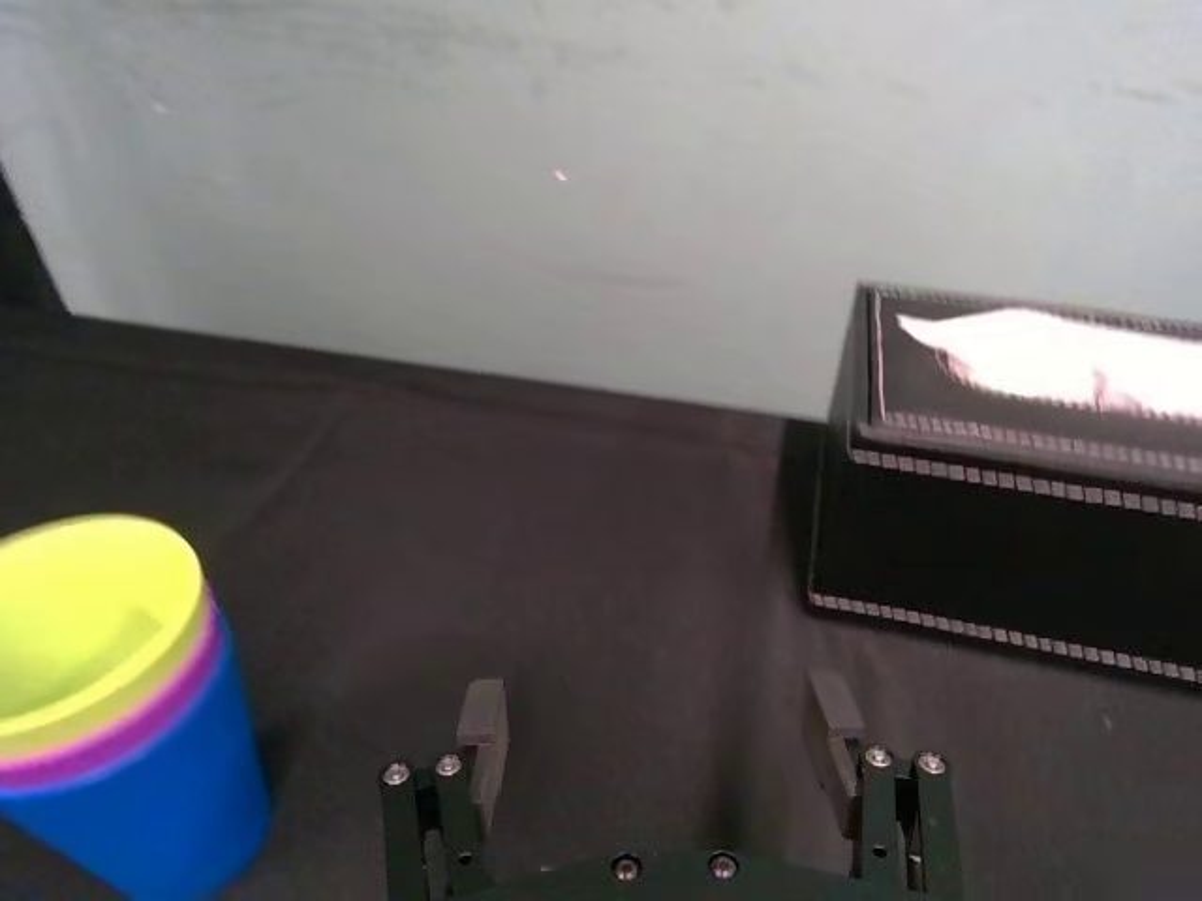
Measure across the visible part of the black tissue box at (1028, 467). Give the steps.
Real size ≈ 14.2 cm
Edge pixels: (994, 642), (1060, 307)
Size in pixels = √((1060 - 994)² + (642 - 307)²) = 341 px
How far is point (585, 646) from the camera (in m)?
0.29
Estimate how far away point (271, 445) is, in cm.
39.6
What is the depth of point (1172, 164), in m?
0.53
